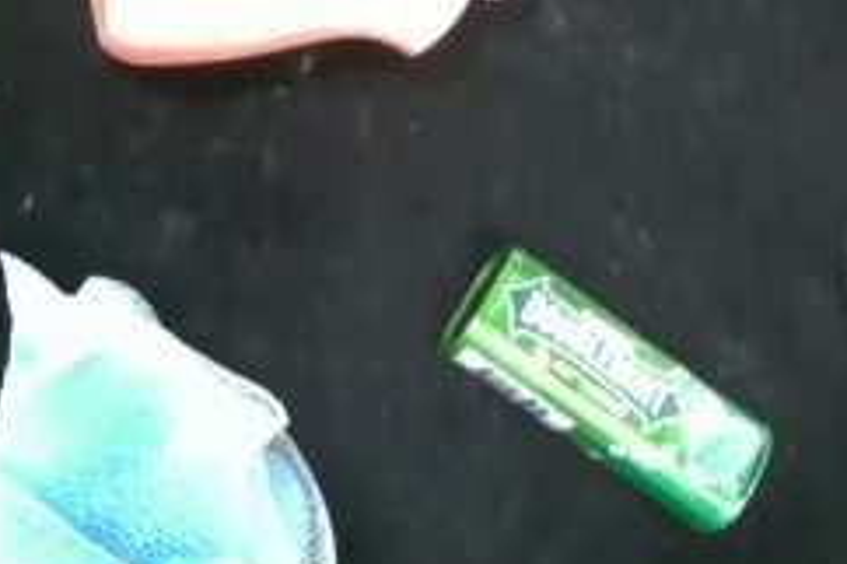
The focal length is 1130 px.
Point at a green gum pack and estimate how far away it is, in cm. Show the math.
Position in the image: (537, 338)
Edges: (470, 294), (752, 490)
Span in the image = sqrt((752 - 470)**2 + (490 - 294)**2) = 343 px
Actual span ~ 8.3 cm
Depth = focal length * actual span / span in the image = 1130 * 8.3 / 343 = 27.3 cm
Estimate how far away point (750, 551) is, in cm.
28.3
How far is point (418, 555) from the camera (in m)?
0.258
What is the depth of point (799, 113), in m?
0.322
